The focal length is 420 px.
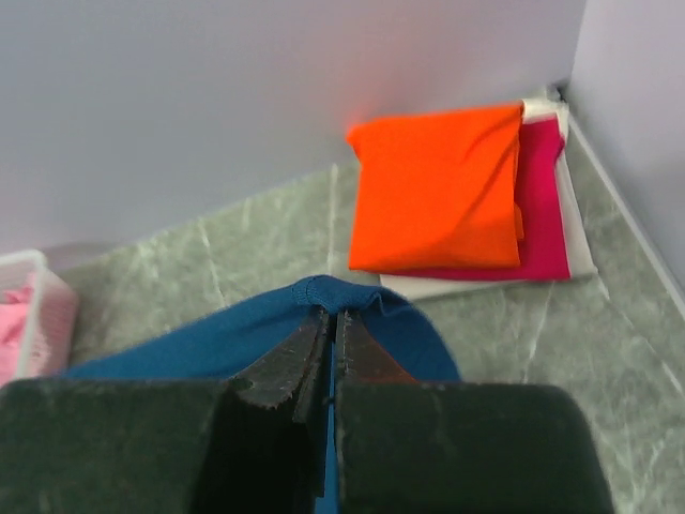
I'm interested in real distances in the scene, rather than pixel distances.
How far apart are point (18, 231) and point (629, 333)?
2.789 feet

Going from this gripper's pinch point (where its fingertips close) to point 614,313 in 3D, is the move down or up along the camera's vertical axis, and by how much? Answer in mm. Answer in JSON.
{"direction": "down", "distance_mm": 47}

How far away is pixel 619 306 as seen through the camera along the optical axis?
0.47 m

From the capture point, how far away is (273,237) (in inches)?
25.22

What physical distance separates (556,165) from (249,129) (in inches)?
15.26

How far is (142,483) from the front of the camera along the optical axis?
1.16 inches

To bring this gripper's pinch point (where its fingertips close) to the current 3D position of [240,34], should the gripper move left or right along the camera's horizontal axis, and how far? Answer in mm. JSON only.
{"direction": "left", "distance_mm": 112}

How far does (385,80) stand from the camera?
53.9cm

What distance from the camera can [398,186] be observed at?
1.685 feet

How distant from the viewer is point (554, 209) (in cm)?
46.2

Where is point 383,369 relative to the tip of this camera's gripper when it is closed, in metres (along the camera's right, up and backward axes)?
(0.012, -0.005, 0.064)

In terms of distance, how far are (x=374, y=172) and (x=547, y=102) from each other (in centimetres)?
29.0

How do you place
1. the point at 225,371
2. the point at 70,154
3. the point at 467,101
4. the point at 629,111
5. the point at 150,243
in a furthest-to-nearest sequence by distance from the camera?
the point at 150,243 → the point at 467,101 → the point at 70,154 → the point at 629,111 → the point at 225,371

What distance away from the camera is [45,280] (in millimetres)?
614

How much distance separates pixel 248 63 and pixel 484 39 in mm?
286

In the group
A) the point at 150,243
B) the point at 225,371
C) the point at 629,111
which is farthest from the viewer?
the point at 150,243

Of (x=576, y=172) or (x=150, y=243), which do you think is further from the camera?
(x=150, y=243)

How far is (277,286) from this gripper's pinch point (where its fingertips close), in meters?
0.47

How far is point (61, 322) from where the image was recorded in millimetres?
649

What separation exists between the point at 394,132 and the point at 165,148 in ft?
1.00

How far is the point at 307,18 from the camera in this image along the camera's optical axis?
44.4 cm

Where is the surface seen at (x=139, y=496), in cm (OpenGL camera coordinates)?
(-1.5, -1.7, -2.9)

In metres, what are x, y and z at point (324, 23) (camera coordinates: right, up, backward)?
(-0.028, 0.251, -0.453)

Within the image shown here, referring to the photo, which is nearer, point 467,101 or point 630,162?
point 630,162

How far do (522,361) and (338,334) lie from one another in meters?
0.43

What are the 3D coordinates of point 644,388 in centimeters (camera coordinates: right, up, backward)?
(30.6, -13.9, -43.4)

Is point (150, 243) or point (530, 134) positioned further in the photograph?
point (150, 243)
